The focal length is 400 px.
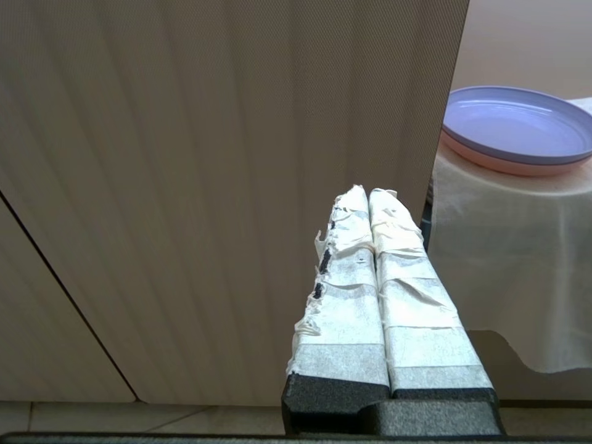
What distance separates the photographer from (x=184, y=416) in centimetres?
69.6

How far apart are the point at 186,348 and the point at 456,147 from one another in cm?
43.0

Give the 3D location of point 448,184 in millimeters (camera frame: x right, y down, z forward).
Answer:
(165, -41, 421)

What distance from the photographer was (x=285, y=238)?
0.404 meters

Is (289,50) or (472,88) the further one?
(472,88)

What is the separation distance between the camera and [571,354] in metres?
0.465

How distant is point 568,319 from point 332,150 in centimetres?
35.6

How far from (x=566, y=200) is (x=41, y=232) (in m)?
0.534

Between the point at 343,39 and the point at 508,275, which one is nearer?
the point at 343,39

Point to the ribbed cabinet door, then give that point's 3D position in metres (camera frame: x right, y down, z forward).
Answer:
(185,184), at (-0.097, -0.033, 0.369)

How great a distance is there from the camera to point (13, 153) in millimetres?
363

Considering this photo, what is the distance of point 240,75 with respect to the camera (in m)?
0.299

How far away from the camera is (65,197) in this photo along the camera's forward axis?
0.390 m

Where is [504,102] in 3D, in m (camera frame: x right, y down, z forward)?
(0.282, -0.163, 0.519)

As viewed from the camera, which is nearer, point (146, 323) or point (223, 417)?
point (146, 323)

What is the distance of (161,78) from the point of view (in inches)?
12.08

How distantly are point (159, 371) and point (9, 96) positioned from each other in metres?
0.422

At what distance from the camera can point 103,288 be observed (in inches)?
18.79
